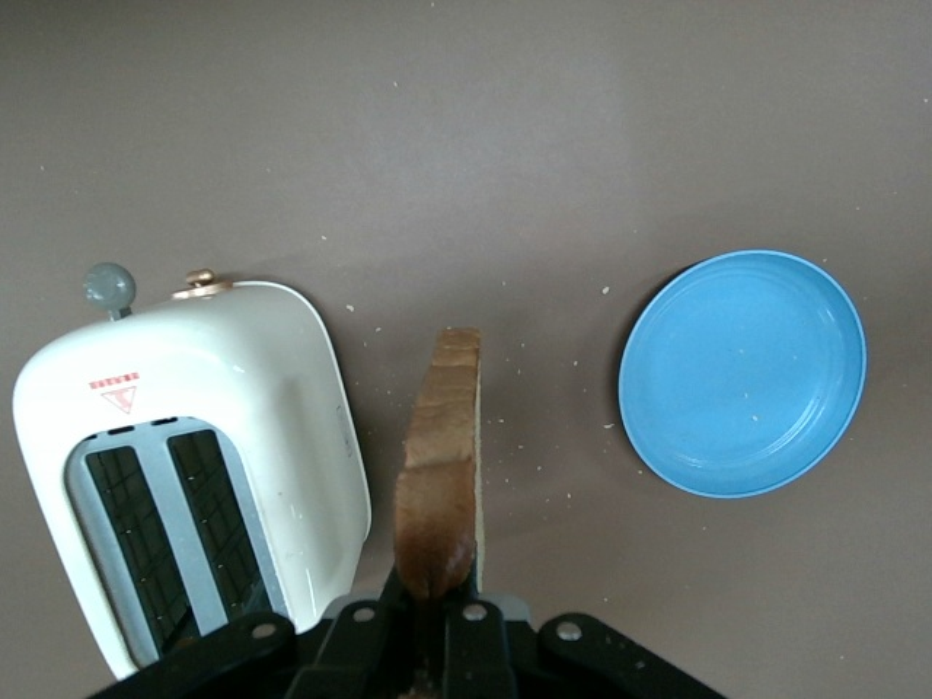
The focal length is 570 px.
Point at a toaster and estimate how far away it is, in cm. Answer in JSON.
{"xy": [185, 433], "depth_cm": 29.8}
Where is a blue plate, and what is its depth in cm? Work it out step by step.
Pixel: (743, 374)
Opposite edges: (650, 466), (835, 281)
Span in the image = sqrt((835 - 650)**2 + (466 - 281)**2) = 262 px
Real span ~ 19.9 cm
Depth = focal length * real span / span in the image = 570 * 19.9 / 262 = 43.3 cm
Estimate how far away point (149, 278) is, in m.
0.413
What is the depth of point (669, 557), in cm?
49.1
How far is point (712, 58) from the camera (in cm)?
40.6
